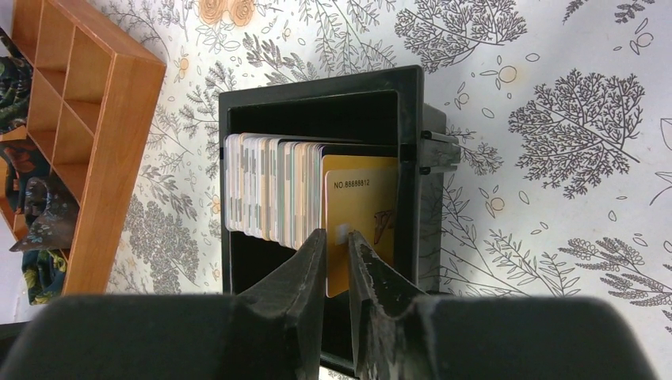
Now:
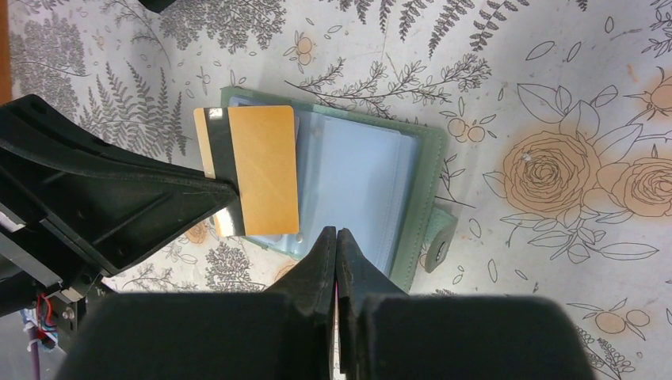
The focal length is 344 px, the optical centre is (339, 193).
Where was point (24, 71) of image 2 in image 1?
[137, 230]
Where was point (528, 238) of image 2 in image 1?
out of view
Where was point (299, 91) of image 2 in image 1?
out of view
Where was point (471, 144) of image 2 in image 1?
out of view
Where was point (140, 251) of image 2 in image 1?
moved
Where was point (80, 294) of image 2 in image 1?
out of view
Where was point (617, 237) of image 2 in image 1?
out of view
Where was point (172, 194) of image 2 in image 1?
out of view
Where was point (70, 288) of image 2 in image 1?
out of view
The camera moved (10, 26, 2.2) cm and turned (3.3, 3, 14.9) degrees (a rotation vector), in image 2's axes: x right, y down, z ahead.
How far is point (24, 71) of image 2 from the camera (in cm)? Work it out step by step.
Match in image 1: (137, 230)
Lens distortion: small
Without the rotation = (137, 230) rotated by (-3.3, -3, -14.9) degrees = (129, 307)
Shift in y = 307 − 71 = 236 px
Pixels from centre = 307 − 193 = 114 px
Depth = (focal length × move down − pixels from centre × move ahead) ÷ shift = (344 × 26 − 114 × 2.2) ÷ 236 = (8944 − 250.8) ÷ 236 = 8693.2 ÷ 236 = 36.8 cm
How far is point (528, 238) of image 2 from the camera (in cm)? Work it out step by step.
Match in image 1: out of view, so can't triangulate
Estimated depth ≈ 17.2 cm
